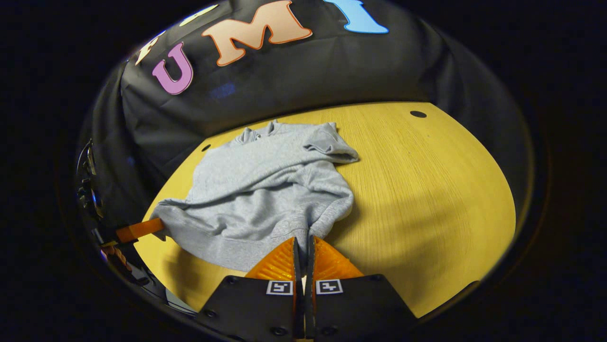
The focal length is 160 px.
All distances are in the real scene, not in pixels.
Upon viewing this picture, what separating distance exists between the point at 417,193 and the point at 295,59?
552 mm

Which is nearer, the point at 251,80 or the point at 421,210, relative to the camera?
the point at 421,210

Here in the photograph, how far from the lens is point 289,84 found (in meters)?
0.465

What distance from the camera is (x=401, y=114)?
14.19 inches

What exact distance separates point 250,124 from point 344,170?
514mm

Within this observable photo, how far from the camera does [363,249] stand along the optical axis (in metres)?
0.150

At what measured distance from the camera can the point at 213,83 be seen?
0.448 m

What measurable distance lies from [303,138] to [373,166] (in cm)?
15.8

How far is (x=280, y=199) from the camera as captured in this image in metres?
0.240

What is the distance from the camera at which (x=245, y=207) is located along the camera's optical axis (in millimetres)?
235

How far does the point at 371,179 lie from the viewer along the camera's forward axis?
22.8cm

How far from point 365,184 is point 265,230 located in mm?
170

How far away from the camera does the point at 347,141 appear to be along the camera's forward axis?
0.321 meters

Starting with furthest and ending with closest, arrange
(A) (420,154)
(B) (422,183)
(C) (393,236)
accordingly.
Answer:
(A) (420,154), (B) (422,183), (C) (393,236)

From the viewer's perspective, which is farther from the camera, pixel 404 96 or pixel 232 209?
pixel 404 96

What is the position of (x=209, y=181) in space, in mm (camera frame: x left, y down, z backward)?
(211, 27, -295)

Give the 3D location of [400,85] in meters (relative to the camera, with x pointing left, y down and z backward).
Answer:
(-0.350, -0.355, -0.386)

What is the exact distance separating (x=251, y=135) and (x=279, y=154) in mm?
210

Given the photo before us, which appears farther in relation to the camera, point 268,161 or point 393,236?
point 268,161

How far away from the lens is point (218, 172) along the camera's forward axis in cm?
30.7

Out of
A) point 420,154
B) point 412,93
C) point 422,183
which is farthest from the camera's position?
point 412,93

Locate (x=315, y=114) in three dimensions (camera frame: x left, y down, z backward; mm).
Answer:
(-40, -217, -490)

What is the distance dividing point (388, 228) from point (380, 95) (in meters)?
0.508
